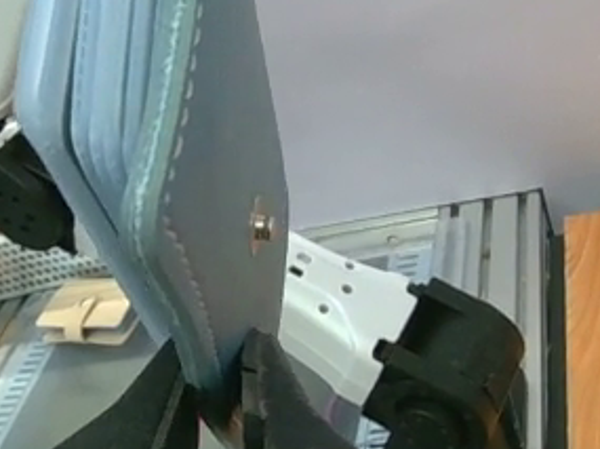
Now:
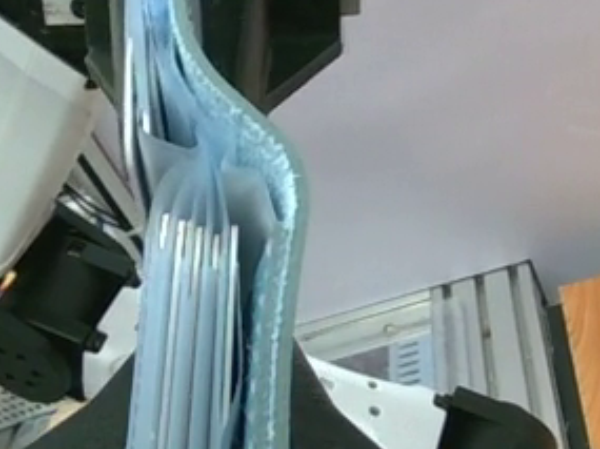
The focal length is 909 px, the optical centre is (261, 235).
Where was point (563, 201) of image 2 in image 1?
[581, 131]
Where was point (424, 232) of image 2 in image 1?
[438, 149]
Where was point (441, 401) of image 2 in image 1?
[414, 289]
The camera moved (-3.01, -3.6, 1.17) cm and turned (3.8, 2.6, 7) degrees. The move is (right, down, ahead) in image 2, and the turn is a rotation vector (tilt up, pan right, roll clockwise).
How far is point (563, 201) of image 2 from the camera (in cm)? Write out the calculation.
In image 1: (581, 131)
Lens distortion: small
Corrected for the turn = (581, 131) rotated by (-3.8, -2.6, -7) degrees = (522, 158)
Disparity in y = 158 - 201 = -43 px
Pixels from centre = 158 - 235 = -77 px
Depth = (focal length * move down - pixels from centre * move ahead) / disparity = (909 * (-3.6) - (-77) * 1.17) / (-43) = (-3272.4 - (-90.09)) / (-43) = -3182.31 / (-43) = 74.0 cm
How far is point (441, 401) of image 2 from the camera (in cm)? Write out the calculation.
In image 1: (414, 289)
Lens distortion: small
Corrected for the turn = (414, 289) rotated by (-3.8, -2.6, -7) degrees = (382, 333)
Disparity in y = 333 - 401 = -68 px
Pixels from centre = 333 - 235 = 98 px
Depth = (focal length * move down - pixels from centre * move ahead) / disparity = (909 * (-3.6) - 98 * 1.17) / (-68) = (-3272.4 - 114.66) / (-68) = -3387.06 / (-68) = 49.8 cm
